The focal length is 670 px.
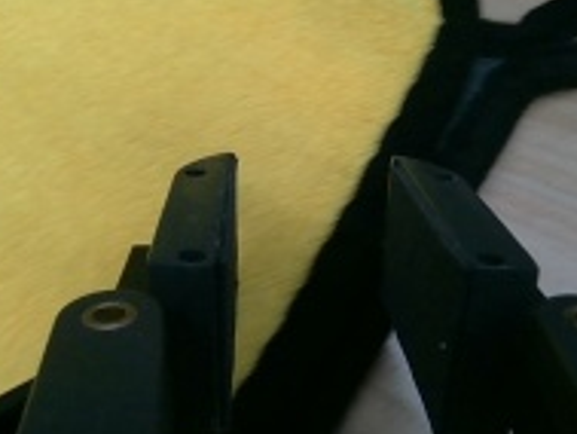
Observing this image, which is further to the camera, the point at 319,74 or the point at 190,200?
the point at 319,74

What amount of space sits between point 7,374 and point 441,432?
5.8 centimetres

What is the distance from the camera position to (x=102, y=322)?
0.224 ft

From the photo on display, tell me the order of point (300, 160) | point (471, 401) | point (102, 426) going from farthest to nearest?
point (300, 160) → point (471, 401) → point (102, 426)

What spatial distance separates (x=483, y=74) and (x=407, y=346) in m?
0.069

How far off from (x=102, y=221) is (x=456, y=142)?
0.210ft

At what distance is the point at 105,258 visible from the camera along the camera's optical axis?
0.332ft

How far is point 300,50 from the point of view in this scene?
0.419ft

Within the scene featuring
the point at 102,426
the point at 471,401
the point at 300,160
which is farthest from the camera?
the point at 300,160

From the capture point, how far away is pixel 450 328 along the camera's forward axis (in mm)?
73

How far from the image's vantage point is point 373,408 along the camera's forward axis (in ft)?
0.328

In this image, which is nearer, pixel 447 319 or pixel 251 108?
pixel 447 319

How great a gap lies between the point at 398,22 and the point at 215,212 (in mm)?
73

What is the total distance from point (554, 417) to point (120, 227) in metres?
0.067

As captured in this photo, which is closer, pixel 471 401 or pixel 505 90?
pixel 471 401

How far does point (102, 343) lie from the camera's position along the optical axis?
0.063 metres

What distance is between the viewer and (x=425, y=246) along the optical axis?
0.262 ft

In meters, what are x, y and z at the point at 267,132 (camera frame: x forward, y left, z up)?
(0.116, 0.004, 0.015)

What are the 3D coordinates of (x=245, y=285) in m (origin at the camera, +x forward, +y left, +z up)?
(0.103, 0.007, -0.011)

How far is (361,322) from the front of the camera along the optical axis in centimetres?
10.0

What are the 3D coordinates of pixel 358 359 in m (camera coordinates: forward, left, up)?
(0.099, -0.010, -0.021)

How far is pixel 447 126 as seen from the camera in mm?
121
